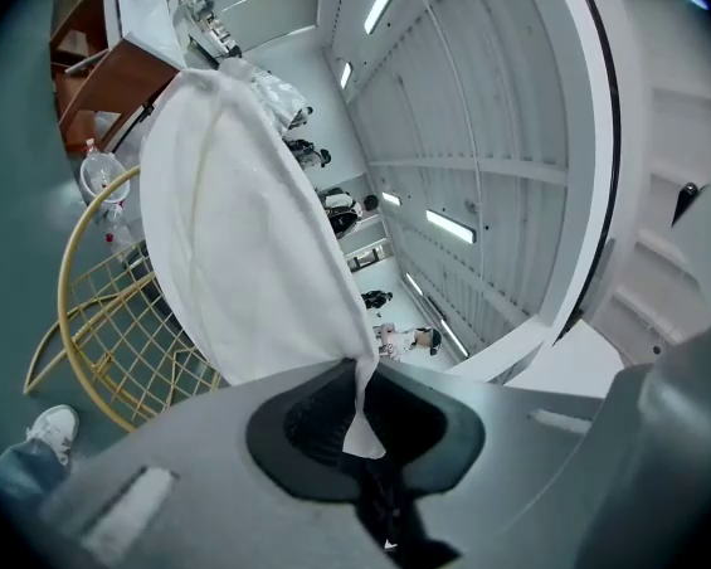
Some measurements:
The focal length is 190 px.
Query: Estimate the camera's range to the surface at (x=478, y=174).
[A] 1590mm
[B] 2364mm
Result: A
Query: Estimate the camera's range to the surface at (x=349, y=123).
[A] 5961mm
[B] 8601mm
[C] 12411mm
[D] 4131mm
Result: D
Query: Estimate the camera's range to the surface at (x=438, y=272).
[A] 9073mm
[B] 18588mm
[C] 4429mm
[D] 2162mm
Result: C
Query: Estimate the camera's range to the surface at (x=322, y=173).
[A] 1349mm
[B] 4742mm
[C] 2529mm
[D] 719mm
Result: B
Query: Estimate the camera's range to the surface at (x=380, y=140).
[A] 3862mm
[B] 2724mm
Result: A
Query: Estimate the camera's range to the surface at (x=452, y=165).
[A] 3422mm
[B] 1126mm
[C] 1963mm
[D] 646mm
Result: C
